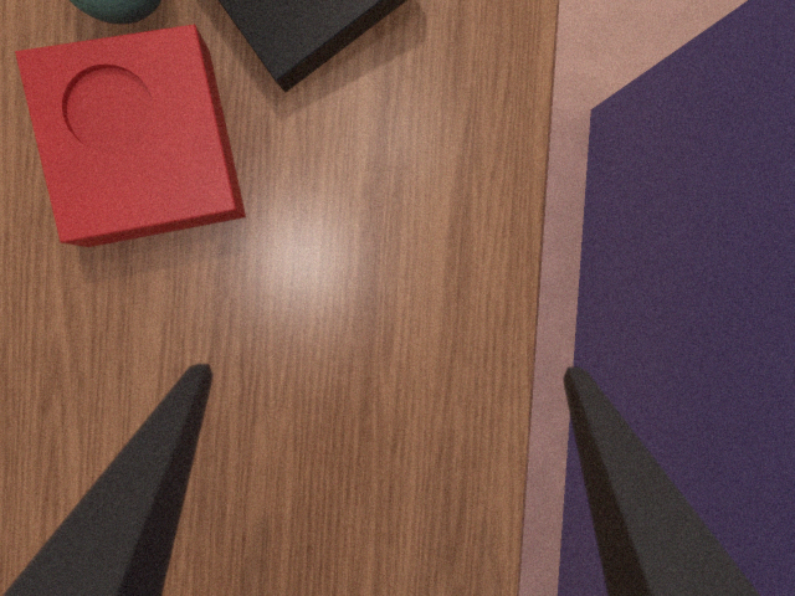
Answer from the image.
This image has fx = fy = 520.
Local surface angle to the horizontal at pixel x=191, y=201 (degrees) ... 0
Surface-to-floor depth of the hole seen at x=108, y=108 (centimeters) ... 0.4
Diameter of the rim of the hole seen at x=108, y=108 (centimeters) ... 3.2
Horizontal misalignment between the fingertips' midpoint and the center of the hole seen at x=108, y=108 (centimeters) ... 12.8
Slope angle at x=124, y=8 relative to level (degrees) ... 79
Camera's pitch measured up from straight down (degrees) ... 7
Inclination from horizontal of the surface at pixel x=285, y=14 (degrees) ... 10
